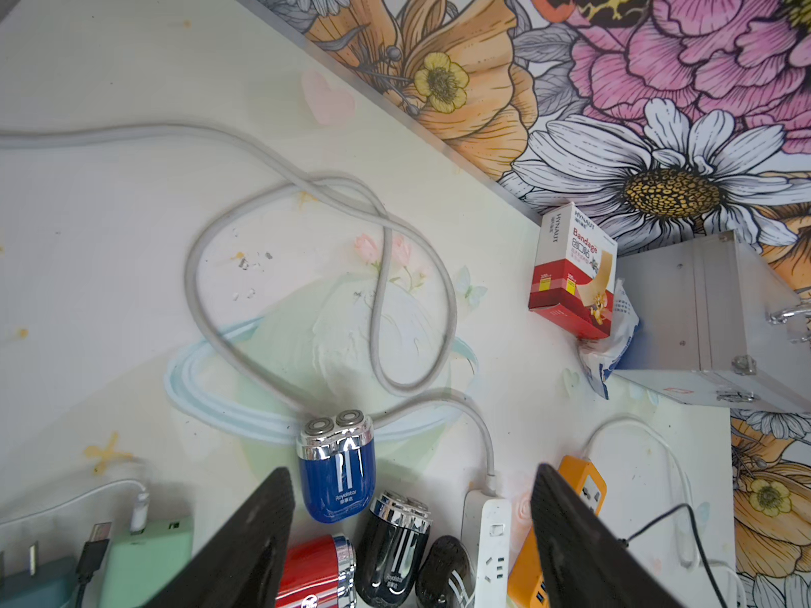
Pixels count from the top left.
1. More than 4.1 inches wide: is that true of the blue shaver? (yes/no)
No.
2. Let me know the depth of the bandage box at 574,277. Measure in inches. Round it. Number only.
16
